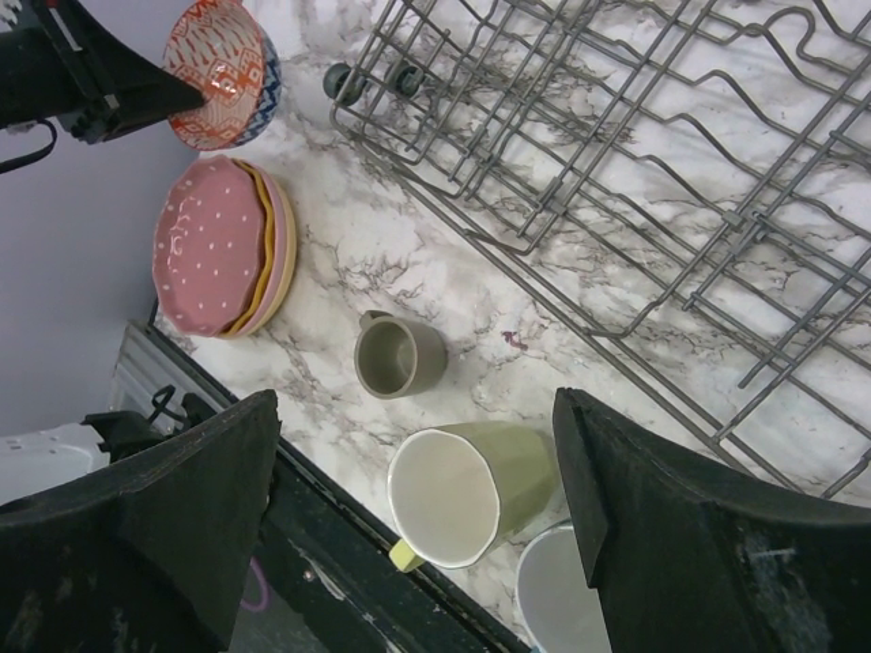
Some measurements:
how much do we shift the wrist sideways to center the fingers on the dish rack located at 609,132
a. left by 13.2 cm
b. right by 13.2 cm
b.
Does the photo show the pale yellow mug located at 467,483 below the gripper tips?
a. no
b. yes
b.
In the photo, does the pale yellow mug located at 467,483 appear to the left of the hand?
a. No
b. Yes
a.
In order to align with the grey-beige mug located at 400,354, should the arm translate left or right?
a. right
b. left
b.
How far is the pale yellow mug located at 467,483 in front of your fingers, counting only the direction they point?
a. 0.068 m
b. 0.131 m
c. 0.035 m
a.
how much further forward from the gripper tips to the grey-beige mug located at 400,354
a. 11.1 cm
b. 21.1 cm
b.
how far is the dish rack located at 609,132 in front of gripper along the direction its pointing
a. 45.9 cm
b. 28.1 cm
b.
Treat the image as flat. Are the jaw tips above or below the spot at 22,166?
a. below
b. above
a.
